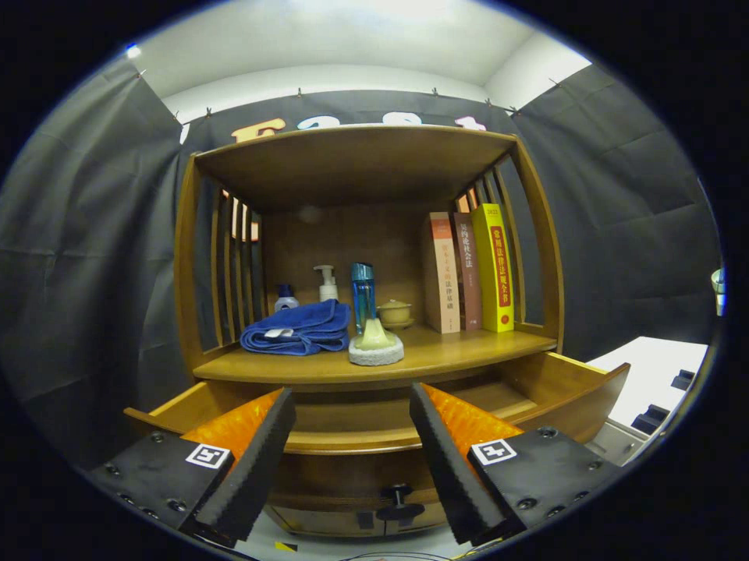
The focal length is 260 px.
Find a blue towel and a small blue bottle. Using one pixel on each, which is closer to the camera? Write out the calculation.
Blue towel: at (315, 320), depth: about 45.3 cm
Small blue bottle: at (363, 294), depth: about 62.5 cm
Comparison: 45.3 < 62.5
Closer: blue towel
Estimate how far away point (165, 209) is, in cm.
92.6
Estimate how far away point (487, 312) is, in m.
0.466
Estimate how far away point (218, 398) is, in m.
0.331
